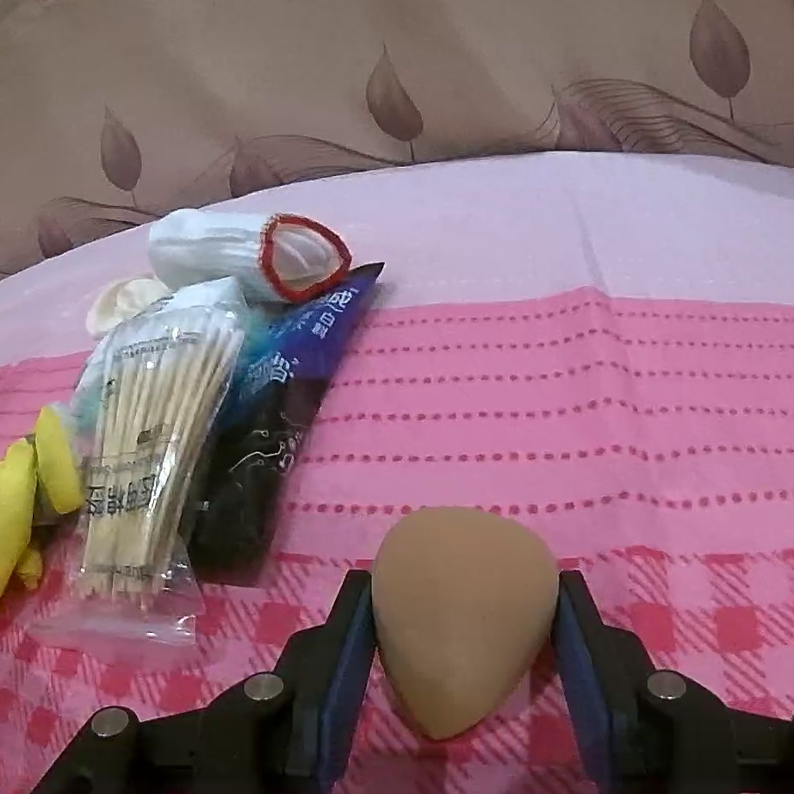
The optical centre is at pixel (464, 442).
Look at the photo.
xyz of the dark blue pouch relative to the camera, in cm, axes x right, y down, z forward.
-6.4, -2.4, 18.4
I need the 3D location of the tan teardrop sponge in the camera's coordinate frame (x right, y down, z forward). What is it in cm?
0.0, 3.4, 9.8
